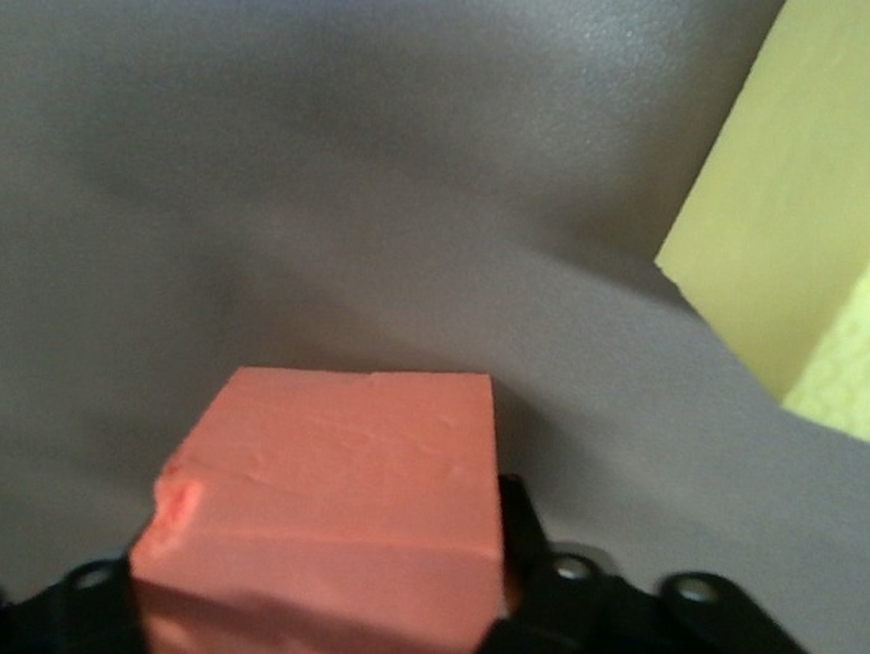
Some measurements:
How far is it from the fingertips to the orange block near (325, 525)? Reply in plain English. Something like 6.7 cm.
